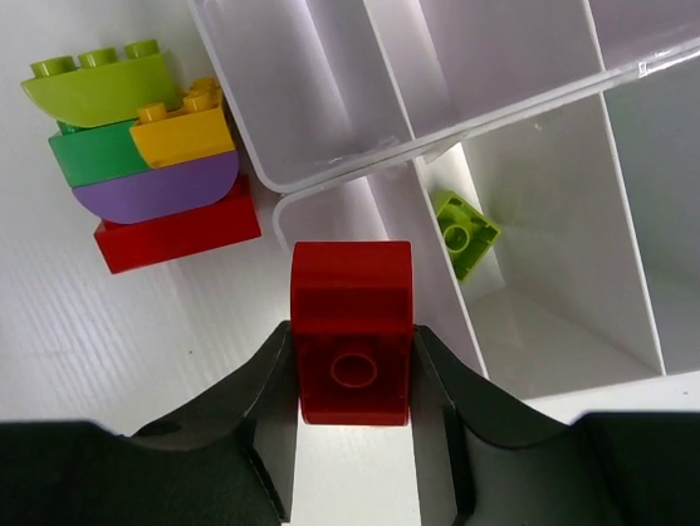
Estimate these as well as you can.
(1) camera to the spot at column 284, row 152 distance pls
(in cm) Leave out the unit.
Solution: 23
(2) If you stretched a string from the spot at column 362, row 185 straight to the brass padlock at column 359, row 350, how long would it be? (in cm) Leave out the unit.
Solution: not in frame
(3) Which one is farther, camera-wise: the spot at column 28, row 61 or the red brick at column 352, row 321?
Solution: spot at column 28, row 61
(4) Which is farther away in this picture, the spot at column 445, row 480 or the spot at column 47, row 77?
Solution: spot at column 47, row 77
